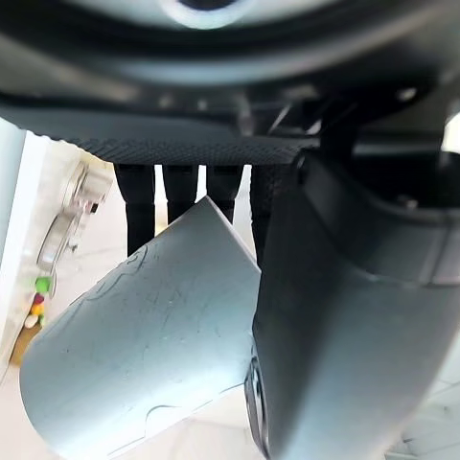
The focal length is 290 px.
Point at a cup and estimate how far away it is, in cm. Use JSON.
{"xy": [153, 354], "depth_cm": 8.9}
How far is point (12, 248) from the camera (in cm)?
71.3
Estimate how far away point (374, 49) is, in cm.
4.0
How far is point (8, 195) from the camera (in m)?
0.66
